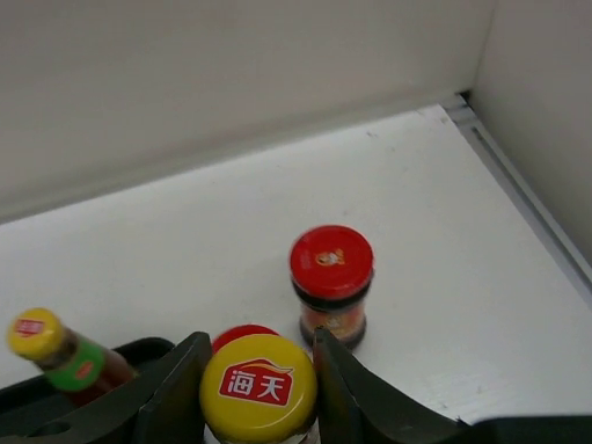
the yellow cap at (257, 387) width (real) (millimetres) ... 30
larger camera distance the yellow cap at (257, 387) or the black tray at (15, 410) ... black tray
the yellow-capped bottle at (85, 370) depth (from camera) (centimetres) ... 32.1
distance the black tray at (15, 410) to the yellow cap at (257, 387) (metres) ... 0.445
